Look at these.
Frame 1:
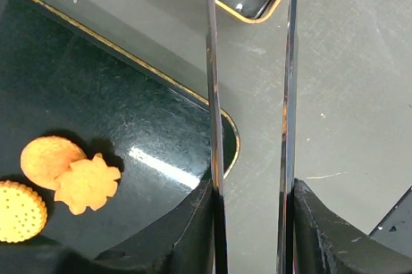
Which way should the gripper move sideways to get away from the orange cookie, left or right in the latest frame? right
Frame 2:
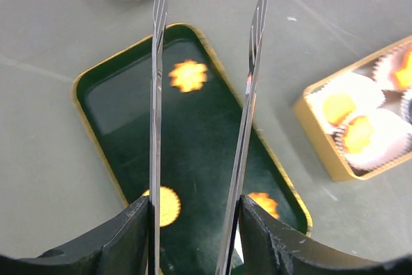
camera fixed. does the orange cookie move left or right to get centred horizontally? left
